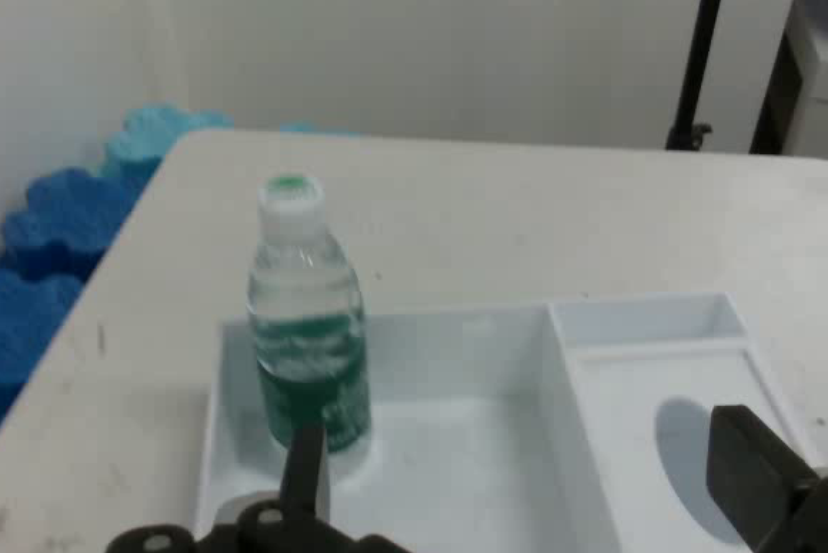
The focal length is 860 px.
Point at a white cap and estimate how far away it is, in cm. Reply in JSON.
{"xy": [290, 197], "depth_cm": 38.9}
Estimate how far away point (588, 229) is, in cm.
68.5
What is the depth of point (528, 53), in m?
1.110
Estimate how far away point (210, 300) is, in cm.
64.0
